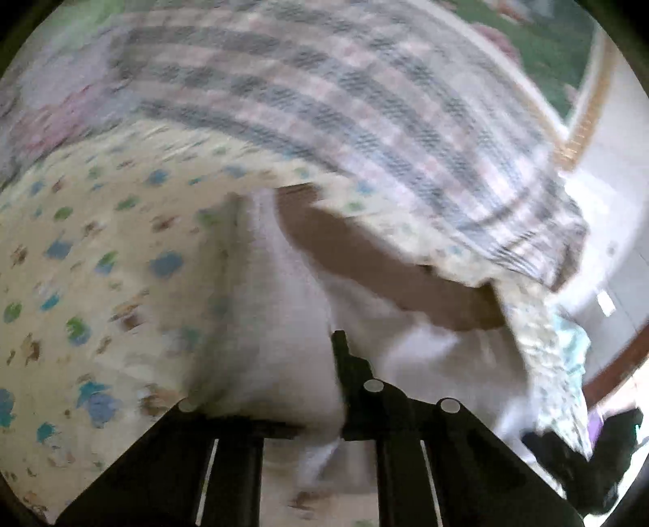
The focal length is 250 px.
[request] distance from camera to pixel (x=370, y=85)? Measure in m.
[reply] Approx. 0.297 m.
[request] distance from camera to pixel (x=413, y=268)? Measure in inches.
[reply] Approx. 12.6 in.
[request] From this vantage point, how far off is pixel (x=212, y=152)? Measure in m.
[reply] Approx. 0.305 m.
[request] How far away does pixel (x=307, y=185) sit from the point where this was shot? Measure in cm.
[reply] Approx. 33.4 cm.
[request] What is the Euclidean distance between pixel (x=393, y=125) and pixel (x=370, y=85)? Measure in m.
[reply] Approx. 0.076 m.
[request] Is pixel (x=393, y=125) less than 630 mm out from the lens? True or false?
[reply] True.
